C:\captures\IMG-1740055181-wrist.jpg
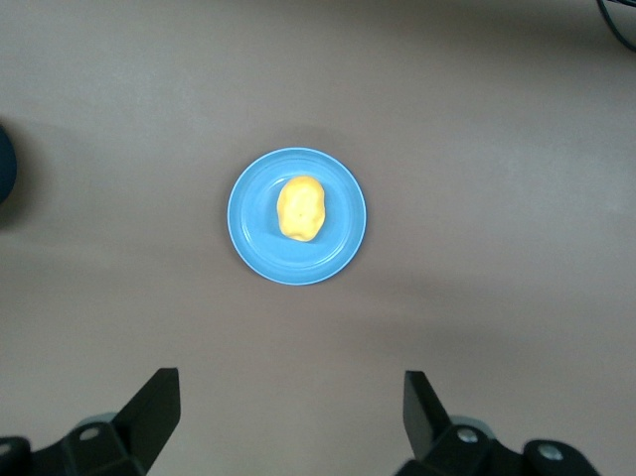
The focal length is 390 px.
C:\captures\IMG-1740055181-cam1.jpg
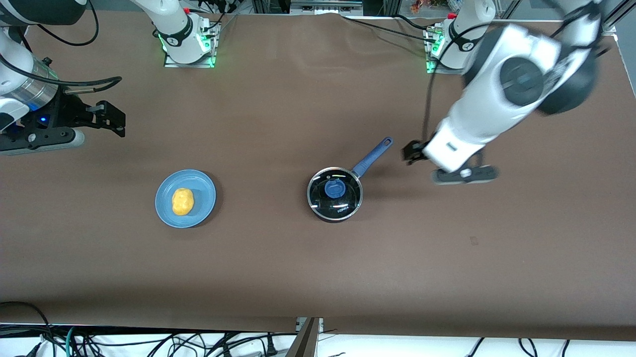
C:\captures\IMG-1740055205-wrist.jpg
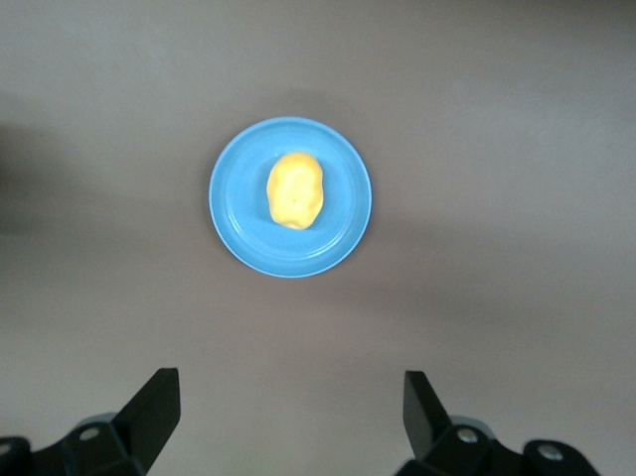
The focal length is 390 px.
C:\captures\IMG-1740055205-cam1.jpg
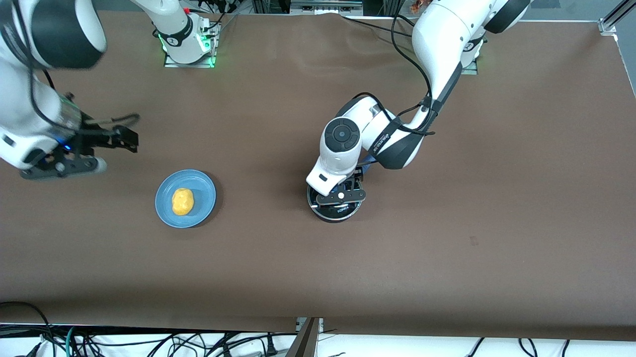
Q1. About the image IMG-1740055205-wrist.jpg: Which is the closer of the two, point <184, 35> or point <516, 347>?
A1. point <184, 35>

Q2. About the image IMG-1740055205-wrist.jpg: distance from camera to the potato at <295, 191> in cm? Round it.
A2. 44

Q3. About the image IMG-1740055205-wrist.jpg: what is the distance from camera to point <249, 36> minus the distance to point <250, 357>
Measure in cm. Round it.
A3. -10

